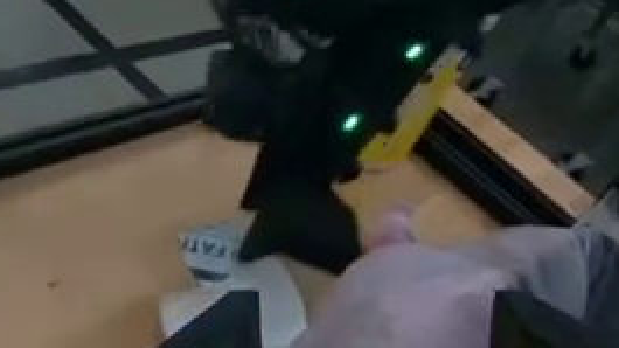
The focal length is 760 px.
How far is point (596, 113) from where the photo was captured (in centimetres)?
346.2

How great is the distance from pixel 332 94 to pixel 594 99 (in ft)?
11.241

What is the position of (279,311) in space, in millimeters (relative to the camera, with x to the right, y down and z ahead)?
(-21, 96, 522)

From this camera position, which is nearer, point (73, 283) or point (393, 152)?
point (73, 283)

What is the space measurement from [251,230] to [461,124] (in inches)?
13.95

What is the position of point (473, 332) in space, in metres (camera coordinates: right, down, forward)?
(0.047, 0.046, 0.215)

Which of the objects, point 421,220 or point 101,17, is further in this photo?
point 101,17

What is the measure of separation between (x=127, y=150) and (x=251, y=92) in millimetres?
184

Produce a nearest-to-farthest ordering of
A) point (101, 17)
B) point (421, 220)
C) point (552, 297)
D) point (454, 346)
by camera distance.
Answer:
point (454, 346) < point (552, 297) < point (421, 220) < point (101, 17)

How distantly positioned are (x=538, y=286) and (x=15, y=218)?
0.355 m

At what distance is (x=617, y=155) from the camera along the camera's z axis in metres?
2.874

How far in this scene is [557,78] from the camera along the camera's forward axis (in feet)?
11.781

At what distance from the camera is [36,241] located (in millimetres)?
482

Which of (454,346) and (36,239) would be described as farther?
(36,239)

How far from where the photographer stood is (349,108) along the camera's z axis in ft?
1.447

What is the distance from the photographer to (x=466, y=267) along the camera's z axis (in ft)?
0.762

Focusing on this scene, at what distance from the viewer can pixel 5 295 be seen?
0.443 meters

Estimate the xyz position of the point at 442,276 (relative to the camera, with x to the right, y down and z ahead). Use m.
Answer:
(0.040, 0.031, 0.224)

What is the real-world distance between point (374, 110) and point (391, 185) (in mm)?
261

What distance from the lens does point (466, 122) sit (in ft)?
2.787

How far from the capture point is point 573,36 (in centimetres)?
385.9

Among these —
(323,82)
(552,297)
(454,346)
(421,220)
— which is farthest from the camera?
(421,220)

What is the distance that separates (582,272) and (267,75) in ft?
0.724
